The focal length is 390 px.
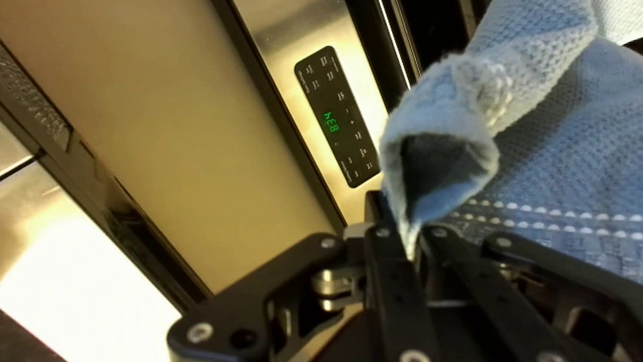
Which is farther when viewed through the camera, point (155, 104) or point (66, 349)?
point (155, 104)

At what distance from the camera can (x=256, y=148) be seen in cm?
67.2

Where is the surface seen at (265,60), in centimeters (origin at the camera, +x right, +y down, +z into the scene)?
(-8.2, -17.8, 57.7)

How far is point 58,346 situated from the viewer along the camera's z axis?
219mm

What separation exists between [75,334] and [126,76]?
424 mm

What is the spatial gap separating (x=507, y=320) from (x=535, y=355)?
1.1cm

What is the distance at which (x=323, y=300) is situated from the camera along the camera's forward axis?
0.118 meters

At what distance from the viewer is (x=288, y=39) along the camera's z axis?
1.900 feet

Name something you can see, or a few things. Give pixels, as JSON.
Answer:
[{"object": "towel", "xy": [579, 124]}]

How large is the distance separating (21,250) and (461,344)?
0.711 feet

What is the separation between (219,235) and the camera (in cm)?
66.9

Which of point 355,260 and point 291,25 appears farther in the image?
point 291,25

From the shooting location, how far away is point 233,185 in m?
0.665

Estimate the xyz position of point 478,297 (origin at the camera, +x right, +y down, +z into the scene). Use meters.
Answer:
(0.036, 0.027, 0.090)

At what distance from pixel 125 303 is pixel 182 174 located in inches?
15.87

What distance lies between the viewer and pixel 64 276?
8.40 inches

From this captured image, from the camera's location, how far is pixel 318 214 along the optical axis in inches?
30.54
